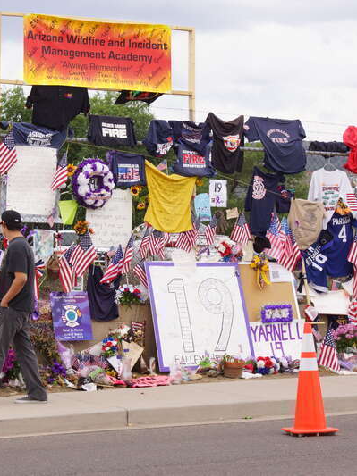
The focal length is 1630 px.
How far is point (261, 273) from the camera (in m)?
17.950
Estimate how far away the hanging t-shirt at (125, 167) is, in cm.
1690.0
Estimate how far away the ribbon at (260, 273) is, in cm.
1800.0
